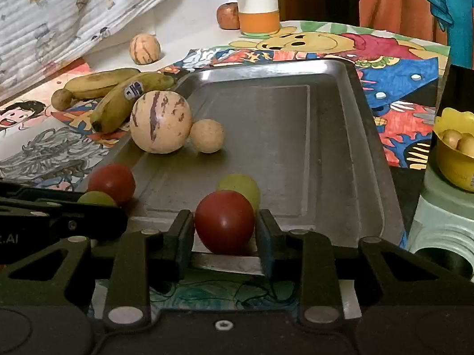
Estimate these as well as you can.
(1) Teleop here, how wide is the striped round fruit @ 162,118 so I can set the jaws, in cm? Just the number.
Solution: 4.8
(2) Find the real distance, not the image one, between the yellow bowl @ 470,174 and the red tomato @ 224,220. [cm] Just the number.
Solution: 56.2
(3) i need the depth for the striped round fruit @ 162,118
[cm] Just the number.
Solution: 24.6
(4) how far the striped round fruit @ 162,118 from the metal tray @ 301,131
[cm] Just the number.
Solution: 11.2
